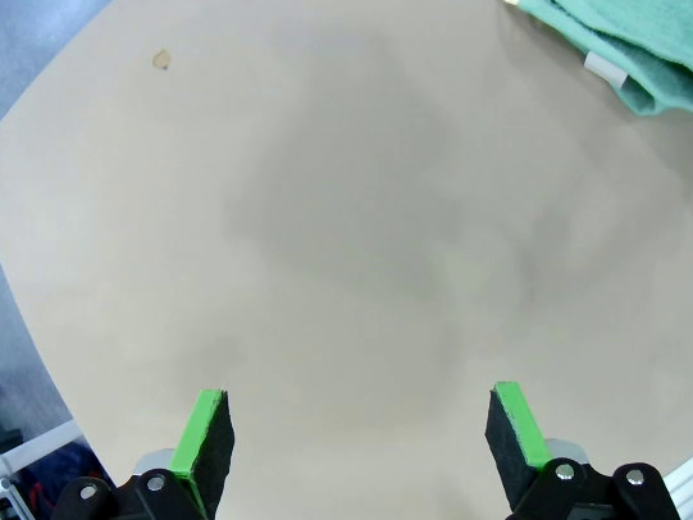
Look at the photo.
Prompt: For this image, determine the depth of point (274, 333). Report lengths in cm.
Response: 32.3 cm

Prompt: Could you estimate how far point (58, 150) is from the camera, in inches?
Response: 13.9 in

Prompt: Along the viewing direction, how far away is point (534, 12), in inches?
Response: 10.6 in

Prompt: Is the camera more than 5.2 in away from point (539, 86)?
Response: Yes

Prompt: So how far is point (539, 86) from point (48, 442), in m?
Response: 1.231 m

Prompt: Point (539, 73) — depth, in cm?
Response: 28.4 cm

